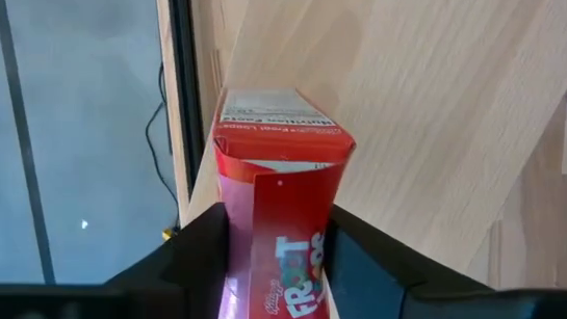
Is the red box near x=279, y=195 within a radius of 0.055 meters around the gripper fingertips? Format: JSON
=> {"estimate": true}
